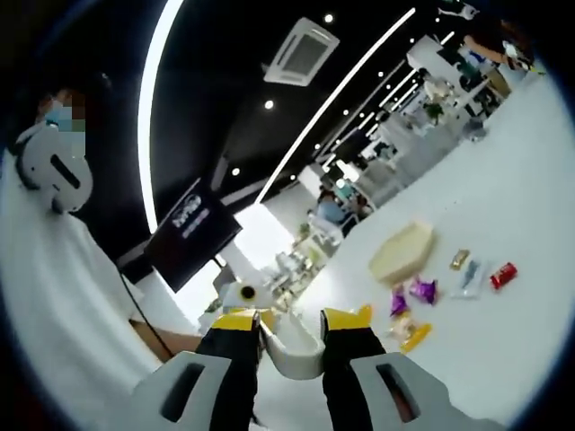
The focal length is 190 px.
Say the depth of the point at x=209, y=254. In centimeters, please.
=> 89.2 centimeters
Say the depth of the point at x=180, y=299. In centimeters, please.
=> 353.4 centimeters
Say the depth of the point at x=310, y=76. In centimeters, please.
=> 211.6 centimeters
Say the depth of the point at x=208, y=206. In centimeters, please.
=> 86.9 centimeters
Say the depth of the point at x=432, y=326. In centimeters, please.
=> 18.4 centimeters
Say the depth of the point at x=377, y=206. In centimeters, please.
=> 211.2 centimeters
